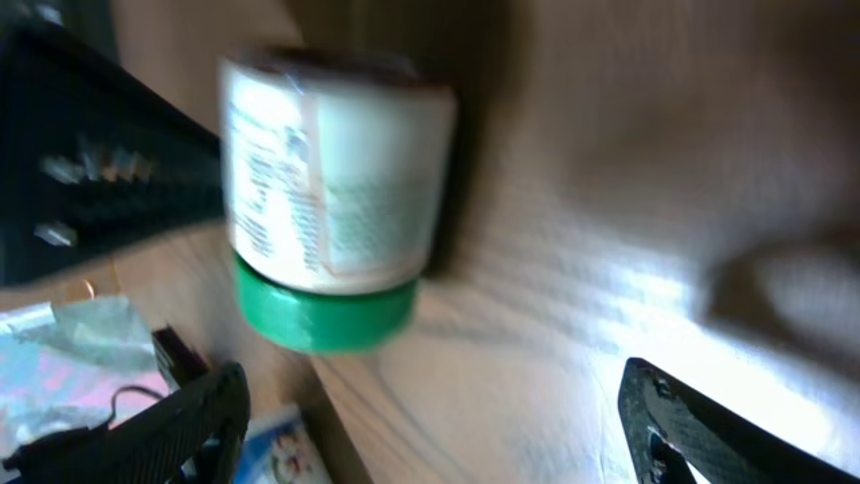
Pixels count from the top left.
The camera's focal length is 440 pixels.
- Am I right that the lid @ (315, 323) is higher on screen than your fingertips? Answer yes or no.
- yes
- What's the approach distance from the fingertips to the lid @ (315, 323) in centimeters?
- 3.4cm
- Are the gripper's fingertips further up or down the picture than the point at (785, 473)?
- up
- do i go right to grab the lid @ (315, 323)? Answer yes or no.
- no
